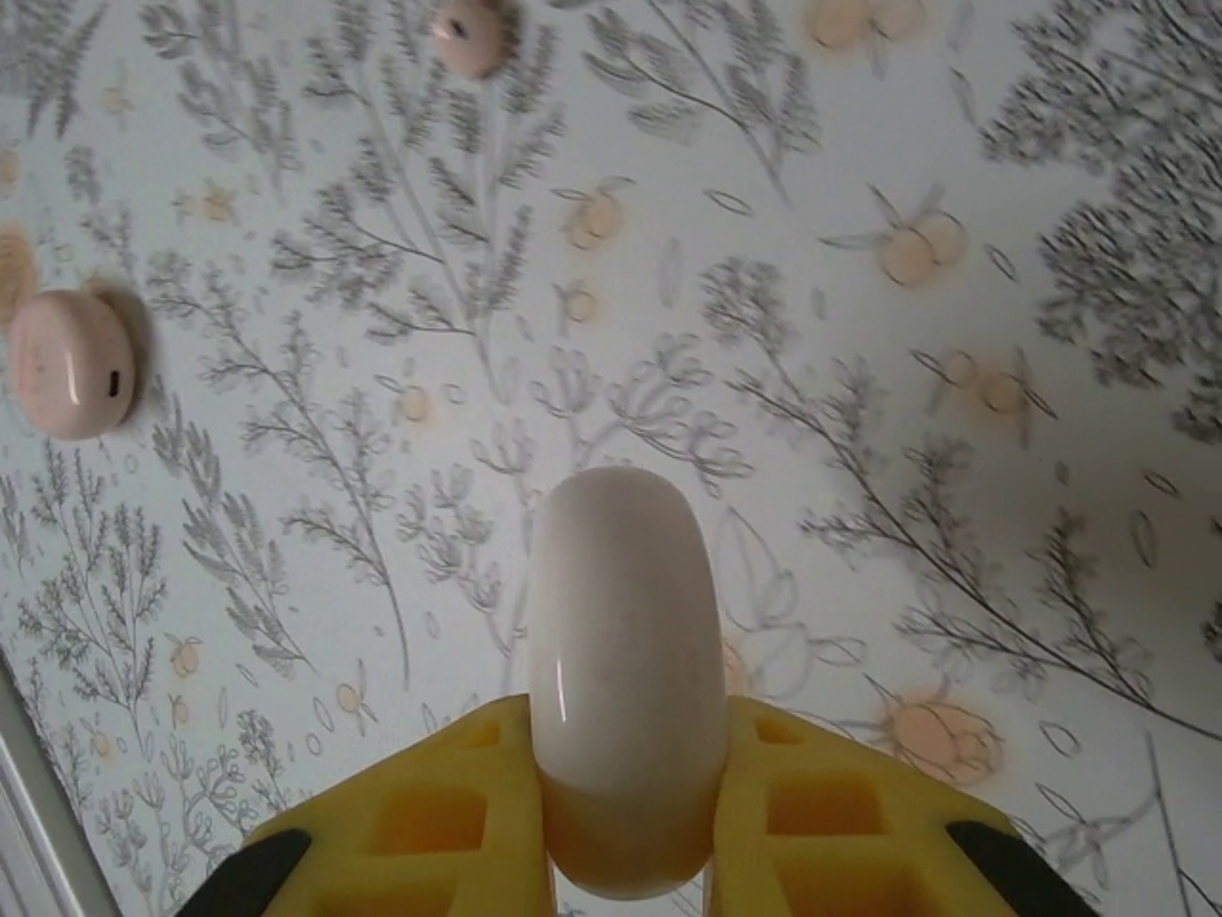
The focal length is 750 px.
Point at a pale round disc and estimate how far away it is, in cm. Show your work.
Position in the image: (621, 612)
Edges: (530, 689), (724, 675)
Apparent size = sqrt((724 - 530)^2 + (689 - 675)^2) = 195 px
True size ≈ 1.9 cm
Distance from the camera = focal length * true size / apparent size = 750 * 1.9 / 195 = 7.3 cm
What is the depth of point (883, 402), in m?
0.143
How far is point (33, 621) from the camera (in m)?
0.292
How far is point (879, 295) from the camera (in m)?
0.142
